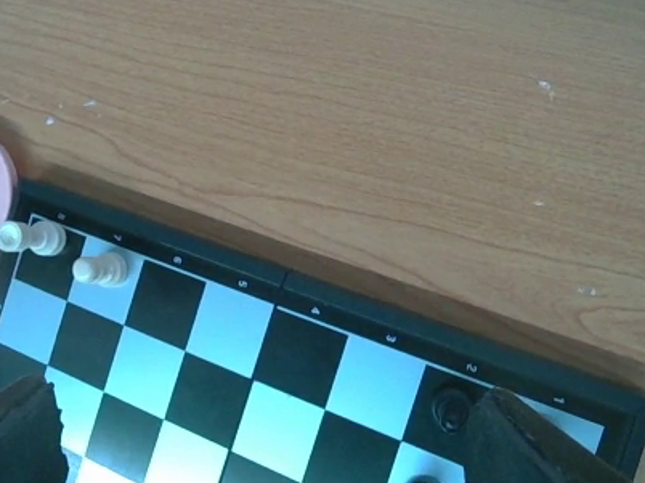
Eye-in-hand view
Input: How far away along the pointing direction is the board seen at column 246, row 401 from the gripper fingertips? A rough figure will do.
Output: 0.13 m.
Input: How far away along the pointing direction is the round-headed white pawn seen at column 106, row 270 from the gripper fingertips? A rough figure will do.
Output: 0.16 m.
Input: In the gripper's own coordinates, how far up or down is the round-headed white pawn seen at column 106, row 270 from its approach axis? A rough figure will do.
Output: Down 0.08 m.
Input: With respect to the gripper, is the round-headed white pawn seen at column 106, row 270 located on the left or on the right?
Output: Left.
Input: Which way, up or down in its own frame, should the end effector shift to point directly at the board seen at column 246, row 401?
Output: Down.
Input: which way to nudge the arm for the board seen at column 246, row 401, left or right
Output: Left.
